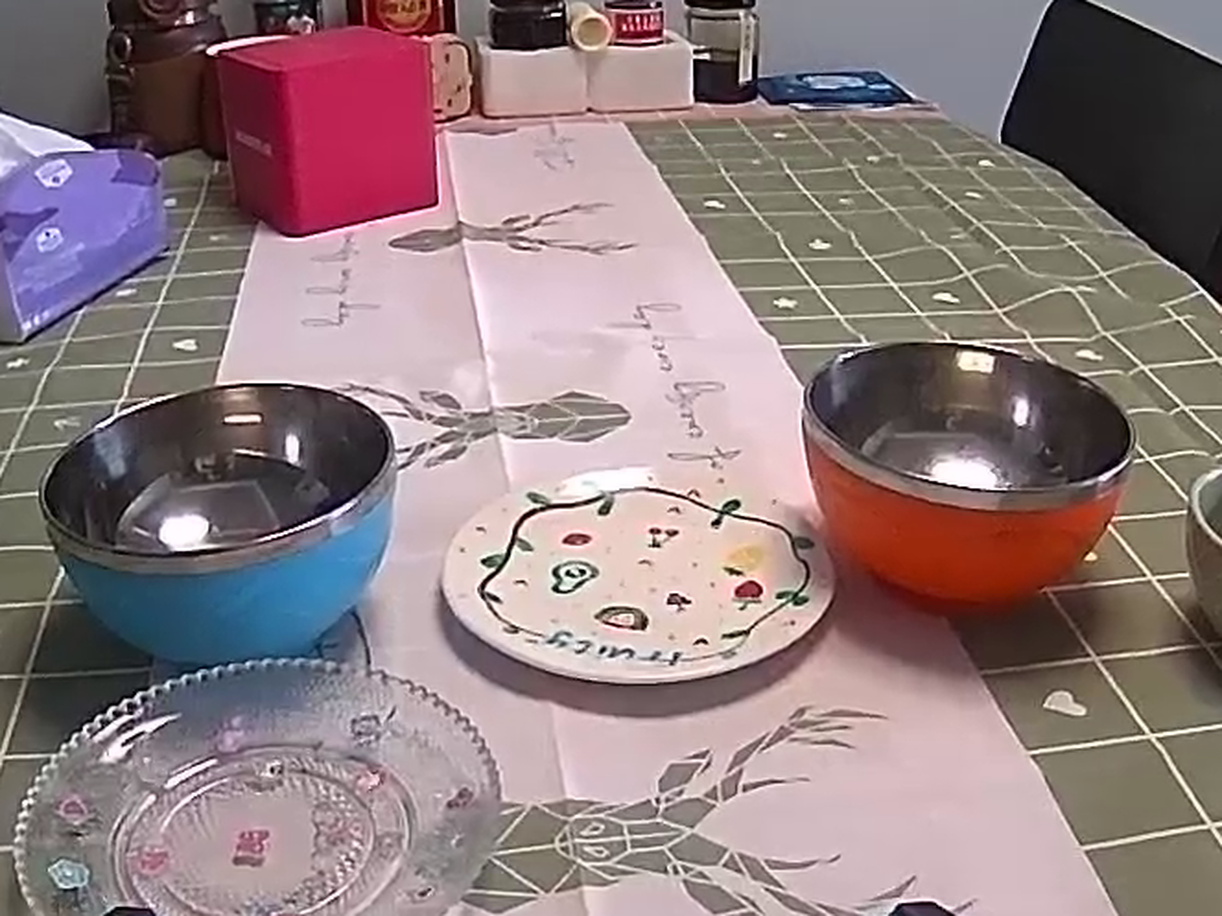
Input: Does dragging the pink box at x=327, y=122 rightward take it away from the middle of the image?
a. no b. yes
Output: a
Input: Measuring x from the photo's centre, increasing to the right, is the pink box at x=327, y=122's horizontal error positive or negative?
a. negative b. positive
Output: a
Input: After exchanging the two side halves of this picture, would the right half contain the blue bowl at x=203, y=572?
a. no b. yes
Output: b
